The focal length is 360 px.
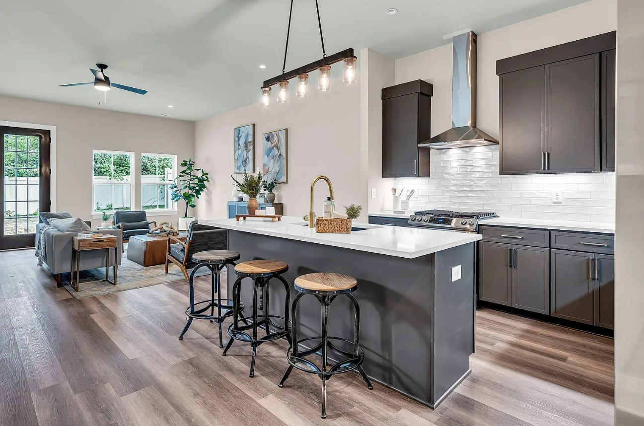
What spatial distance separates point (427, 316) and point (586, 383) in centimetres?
118

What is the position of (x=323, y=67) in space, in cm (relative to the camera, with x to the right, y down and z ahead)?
(1, -105, 261)

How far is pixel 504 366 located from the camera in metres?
2.48

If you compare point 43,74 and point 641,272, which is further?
point 43,74

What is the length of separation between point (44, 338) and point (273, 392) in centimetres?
210

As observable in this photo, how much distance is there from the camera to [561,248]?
10.2ft

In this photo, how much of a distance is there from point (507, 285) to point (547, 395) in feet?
4.78

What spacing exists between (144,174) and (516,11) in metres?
8.14

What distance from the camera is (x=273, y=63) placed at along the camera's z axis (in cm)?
506

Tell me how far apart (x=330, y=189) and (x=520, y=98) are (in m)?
2.39

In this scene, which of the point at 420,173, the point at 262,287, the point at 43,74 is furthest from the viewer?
the point at 43,74

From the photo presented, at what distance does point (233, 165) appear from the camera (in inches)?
319

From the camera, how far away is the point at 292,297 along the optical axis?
2.82m

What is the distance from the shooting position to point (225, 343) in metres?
2.87

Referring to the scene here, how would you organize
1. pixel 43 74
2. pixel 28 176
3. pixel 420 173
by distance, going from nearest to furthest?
pixel 420 173, pixel 43 74, pixel 28 176

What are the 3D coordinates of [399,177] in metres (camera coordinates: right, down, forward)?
(1.01, -0.47, 4.67)

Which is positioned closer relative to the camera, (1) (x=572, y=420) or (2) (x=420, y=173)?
(1) (x=572, y=420)

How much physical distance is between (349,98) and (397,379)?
169 inches

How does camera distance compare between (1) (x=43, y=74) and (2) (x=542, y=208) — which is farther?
(1) (x=43, y=74)

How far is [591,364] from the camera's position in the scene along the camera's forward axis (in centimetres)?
249

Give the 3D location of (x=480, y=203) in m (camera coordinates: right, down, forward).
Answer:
(1.85, -0.11, 4.19)

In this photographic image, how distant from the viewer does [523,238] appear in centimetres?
333

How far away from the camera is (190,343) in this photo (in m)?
2.85
